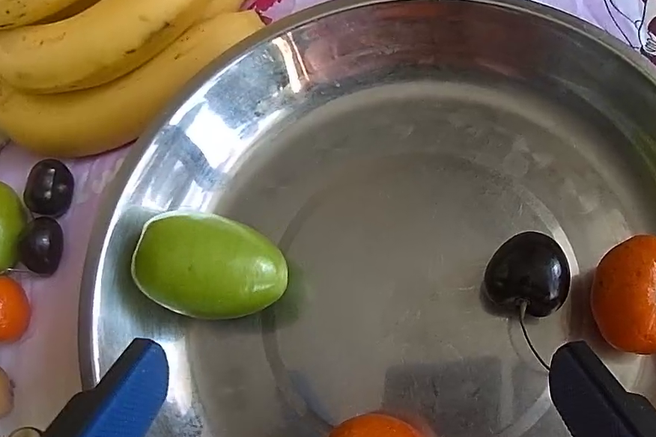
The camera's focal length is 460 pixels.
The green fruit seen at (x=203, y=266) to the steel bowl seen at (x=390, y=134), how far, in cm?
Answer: approx. 9.0 centimetres
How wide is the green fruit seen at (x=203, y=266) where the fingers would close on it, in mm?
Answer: approx. 36 millimetres
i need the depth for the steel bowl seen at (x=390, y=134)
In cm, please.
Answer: approx. 18.5 centimetres
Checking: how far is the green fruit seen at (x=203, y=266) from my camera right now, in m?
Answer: approx. 0.143 metres
